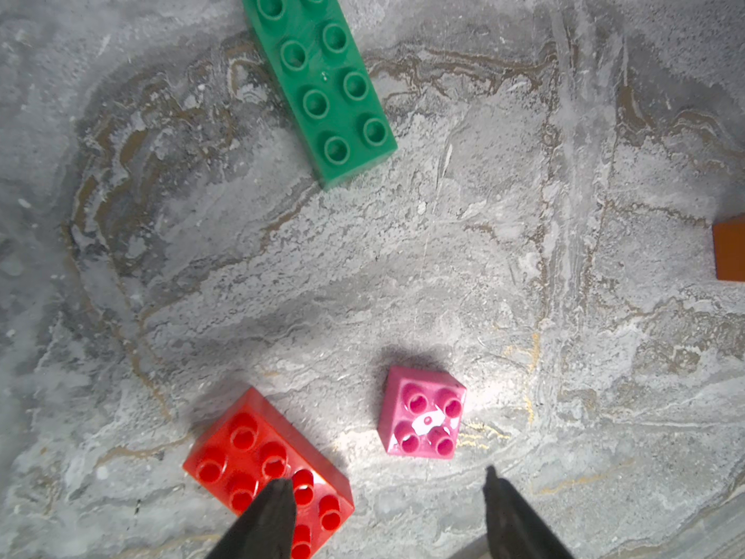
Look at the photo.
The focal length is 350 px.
Euclidean distance to the pink lego brick seen at (424, 397) from fingertips: 5.6 cm
the green brick seen at (301, 29) lateral offset from jaws: left by 3.2 cm
the green brick seen at (301, 29) forward distance from tips along the gripper's pointing direction: 9.4 cm
vertical aim offset for the green brick seen at (301, 29), gripper frame: up by 11.2 cm
